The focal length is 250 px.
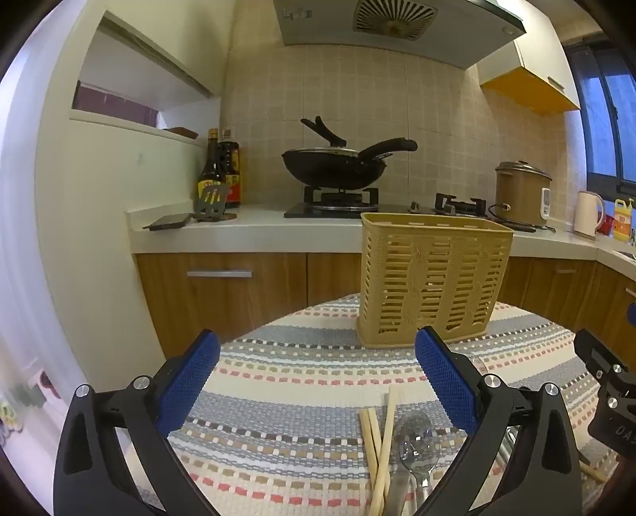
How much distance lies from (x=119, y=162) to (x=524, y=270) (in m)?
0.99

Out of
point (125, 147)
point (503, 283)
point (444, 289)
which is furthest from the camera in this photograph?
point (503, 283)

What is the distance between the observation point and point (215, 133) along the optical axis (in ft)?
2.12

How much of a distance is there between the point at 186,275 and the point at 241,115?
2.521 ft

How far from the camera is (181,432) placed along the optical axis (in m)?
0.15

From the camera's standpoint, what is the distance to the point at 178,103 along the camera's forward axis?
0.77 m

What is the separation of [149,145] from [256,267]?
1.398ft

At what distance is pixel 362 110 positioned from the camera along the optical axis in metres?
0.86

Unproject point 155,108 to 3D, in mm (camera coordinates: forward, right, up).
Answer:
(749, -729, 699)

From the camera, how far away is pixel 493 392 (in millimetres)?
54

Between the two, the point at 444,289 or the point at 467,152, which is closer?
the point at 444,289

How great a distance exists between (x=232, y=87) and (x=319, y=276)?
94.5cm

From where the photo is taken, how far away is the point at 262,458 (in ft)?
0.46

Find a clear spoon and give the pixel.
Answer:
[413,440]

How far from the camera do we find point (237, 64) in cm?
77.8

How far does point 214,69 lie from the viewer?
0.69m

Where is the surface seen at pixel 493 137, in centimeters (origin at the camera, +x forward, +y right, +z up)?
(86.2, 87.8, 63.0)

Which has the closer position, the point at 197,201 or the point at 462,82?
the point at 197,201
